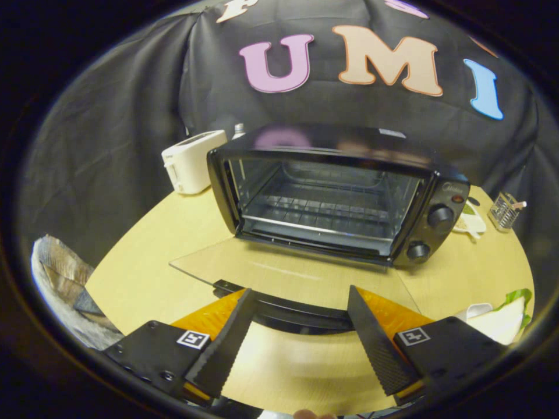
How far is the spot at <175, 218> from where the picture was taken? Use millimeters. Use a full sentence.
The camera sees the spot at <175, 218> at a depth of 426 mm.
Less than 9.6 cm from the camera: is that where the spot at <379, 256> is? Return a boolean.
False
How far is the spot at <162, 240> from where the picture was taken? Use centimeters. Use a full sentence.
The spot at <162, 240> lies at roughly 37.2 cm from the camera.
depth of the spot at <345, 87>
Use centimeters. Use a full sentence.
The spot at <345, 87> sits 46.3 cm from the camera.
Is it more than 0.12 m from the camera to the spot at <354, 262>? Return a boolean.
True
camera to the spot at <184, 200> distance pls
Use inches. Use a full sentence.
The distance between the lens and the spot at <184, 200> is 19.1 in.
